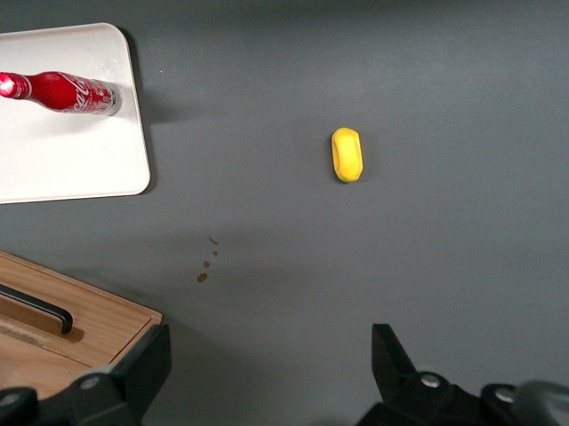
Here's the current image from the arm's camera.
What's the along-axis gap between the gripper tips and the bottle at (62, 92)? [cm] Reply in plain English. Answer: Roughly 29.6 cm.
In the gripper's frame of reference, is the bottle at (62, 92) up or down from the jaws' axis, and how much? [cm] Reply in plain English. Answer: I'd say 17.0 cm up.
Is the bottle at (62, 92) rightward of where the gripper currently is? Answer: No.
